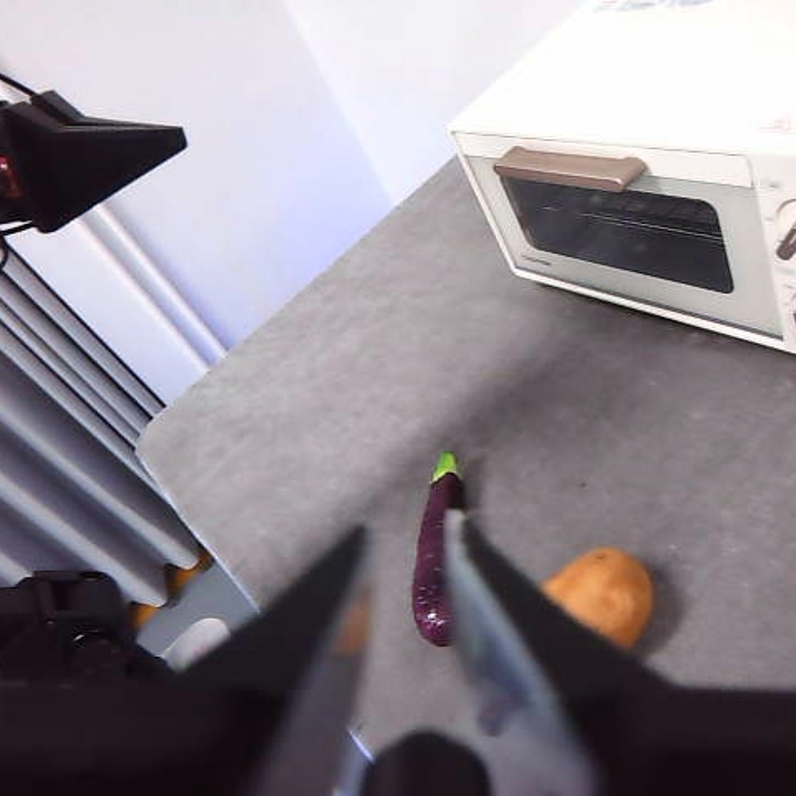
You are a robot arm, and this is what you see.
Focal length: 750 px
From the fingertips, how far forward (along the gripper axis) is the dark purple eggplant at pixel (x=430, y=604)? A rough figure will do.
33 centimeters
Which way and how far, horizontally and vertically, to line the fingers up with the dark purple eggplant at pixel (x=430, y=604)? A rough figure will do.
1 centimeter right, 26 centimeters down
